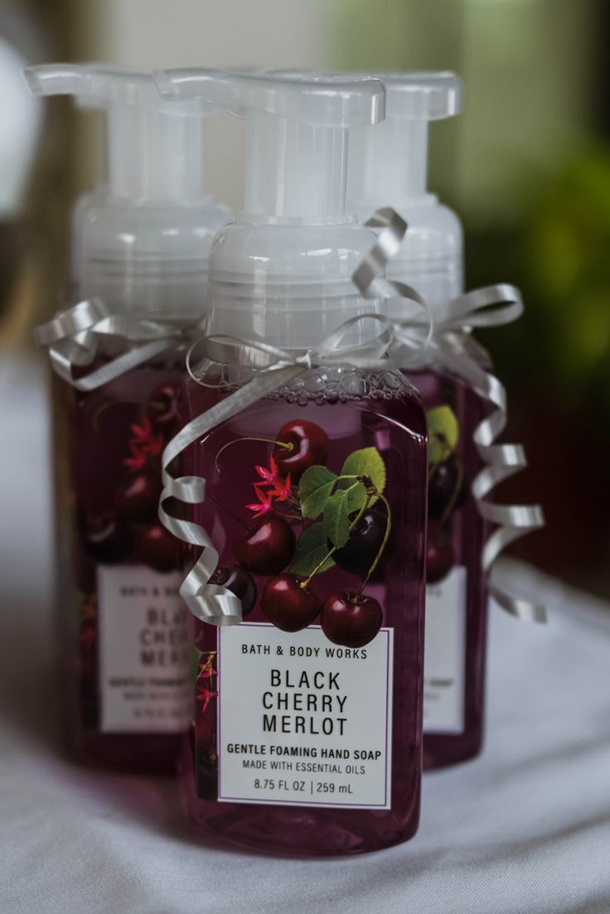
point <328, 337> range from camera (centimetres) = 39
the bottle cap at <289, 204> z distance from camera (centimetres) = 40
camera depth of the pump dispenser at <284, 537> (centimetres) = 39
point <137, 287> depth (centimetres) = 43
